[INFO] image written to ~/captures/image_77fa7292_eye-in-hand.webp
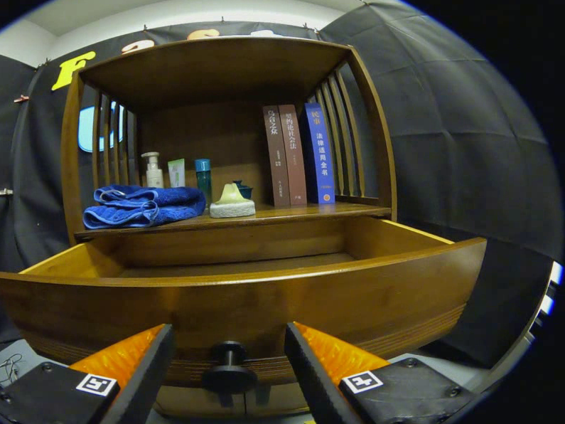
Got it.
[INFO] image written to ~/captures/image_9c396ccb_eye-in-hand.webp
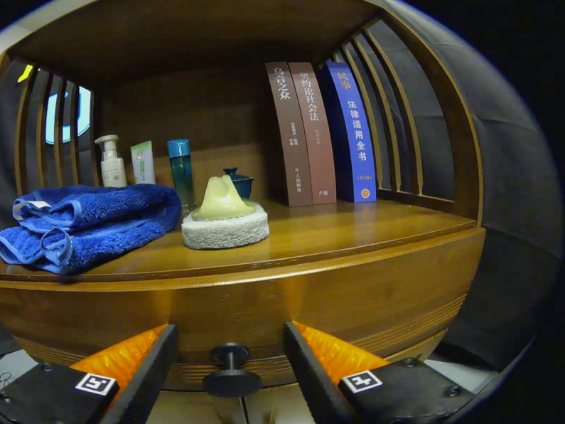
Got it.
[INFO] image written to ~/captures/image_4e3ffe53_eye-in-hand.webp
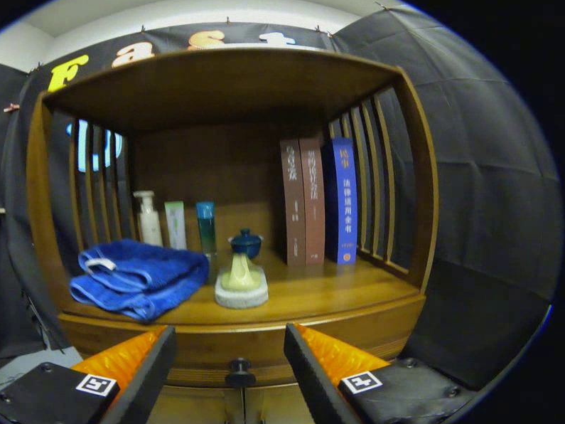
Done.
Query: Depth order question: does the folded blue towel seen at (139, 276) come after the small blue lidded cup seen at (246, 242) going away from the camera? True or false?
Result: False.
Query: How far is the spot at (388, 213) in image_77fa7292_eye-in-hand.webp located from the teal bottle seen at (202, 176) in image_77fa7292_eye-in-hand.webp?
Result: 42.3cm.
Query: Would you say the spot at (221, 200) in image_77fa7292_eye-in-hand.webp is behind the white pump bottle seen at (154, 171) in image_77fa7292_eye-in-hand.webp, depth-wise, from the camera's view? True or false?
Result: False.
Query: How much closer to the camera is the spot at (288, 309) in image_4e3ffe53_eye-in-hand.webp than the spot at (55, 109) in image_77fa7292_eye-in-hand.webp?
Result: 39.8cm.
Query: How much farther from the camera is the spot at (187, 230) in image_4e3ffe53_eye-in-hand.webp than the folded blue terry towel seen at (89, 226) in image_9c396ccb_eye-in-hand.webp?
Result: 41.3cm.
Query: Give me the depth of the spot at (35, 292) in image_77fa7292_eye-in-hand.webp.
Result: 9.6cm.
